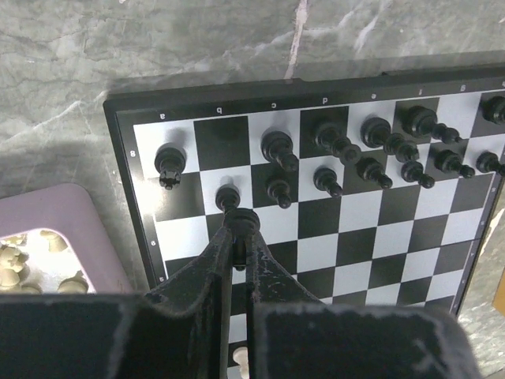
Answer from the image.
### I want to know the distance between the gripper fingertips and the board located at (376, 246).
~15.9 centimetres

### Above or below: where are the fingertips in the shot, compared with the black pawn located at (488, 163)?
below

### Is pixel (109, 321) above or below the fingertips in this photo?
below

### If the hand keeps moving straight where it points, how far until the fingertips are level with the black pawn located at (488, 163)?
~9.0 centimetres

